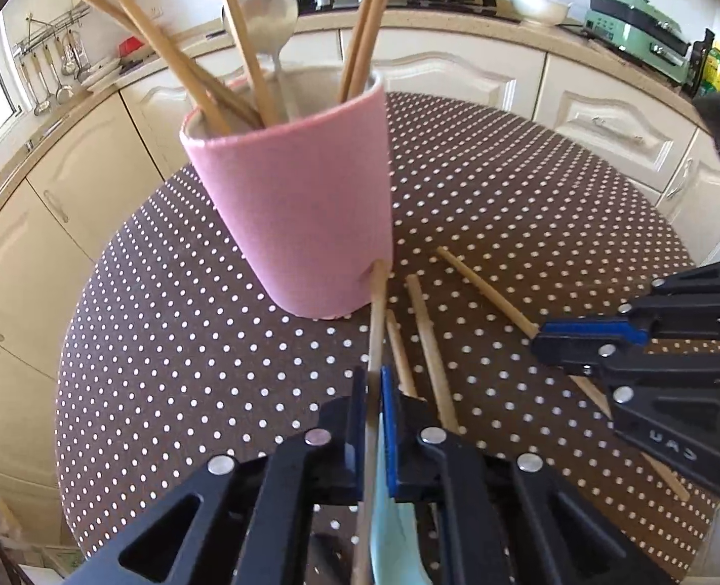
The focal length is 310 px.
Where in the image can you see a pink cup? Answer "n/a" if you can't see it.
column 296, row 196
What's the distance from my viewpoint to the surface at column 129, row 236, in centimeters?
roughly 23.7 cm
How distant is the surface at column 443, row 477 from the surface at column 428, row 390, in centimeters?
roughly 8.4 cm
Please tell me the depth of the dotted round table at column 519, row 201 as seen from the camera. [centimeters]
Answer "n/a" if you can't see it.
roughly 21.3 cm
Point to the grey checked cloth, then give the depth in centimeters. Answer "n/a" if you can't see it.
n/a
